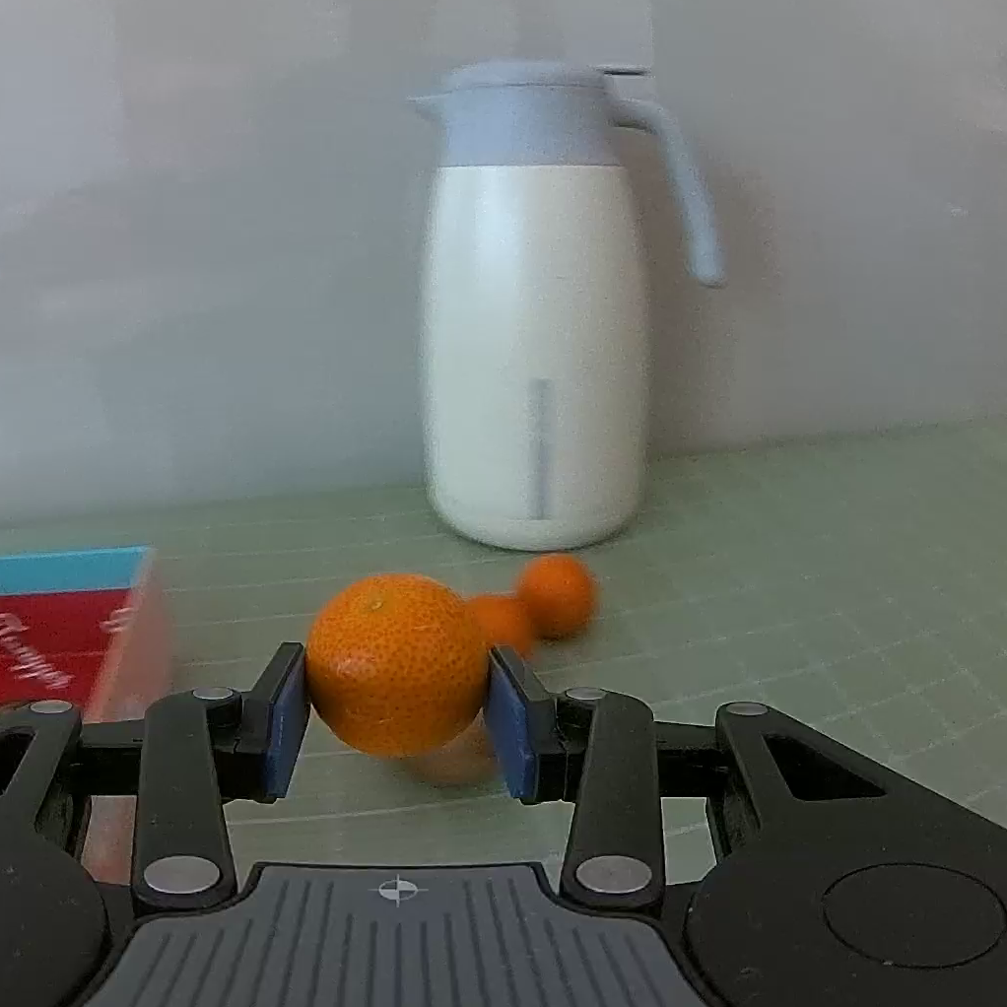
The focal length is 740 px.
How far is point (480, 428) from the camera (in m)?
0.395
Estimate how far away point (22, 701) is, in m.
0.312
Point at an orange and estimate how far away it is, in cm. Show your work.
Position in the image: (396, 650)
Edge pixels: (397, 573), (397, 756)
Size in pixels = 756 - 573 = 183 px
Physical size ~ 3.4 cm
Distance = focal length * physical size / size in pixels = 740 * 3.4 / 183 = 13.7 cm
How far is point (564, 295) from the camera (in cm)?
36.1
